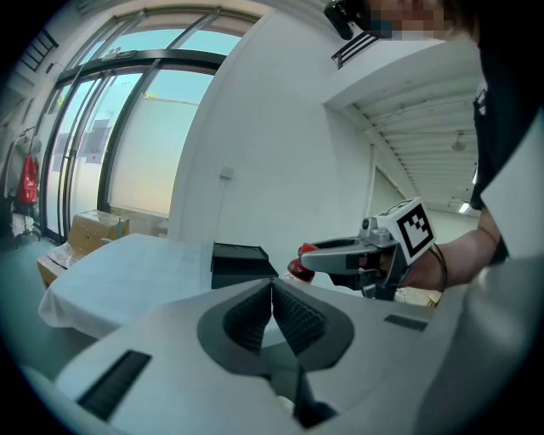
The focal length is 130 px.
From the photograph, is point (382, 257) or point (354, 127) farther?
point (354, 127)

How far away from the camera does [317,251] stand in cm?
16.1

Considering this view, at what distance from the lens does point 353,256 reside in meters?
0.137

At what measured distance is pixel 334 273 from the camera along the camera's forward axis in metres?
0.145

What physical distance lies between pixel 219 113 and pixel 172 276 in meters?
1.177

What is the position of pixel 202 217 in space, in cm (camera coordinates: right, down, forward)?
(-54.7, 0.4, 94.0)

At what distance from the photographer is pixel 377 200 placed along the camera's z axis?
2142mm

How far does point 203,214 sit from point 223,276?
713 millimetres

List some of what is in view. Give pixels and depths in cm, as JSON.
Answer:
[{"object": "bottle", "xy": [300, 265], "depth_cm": 17.2}, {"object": "box", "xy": [240, 263], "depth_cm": 51.6}]

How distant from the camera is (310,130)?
3.849ft

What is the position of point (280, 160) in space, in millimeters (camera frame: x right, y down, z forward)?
(71, -512, 1103)

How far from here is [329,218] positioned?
1428 mm

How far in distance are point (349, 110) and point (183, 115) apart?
6.535ft

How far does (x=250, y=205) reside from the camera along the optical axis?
106.8 centimetres

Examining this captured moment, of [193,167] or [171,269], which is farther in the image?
[193,167]

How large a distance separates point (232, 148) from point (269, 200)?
0.540 m

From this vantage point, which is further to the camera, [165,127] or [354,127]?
[354,127]

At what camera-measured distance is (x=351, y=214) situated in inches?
62.27
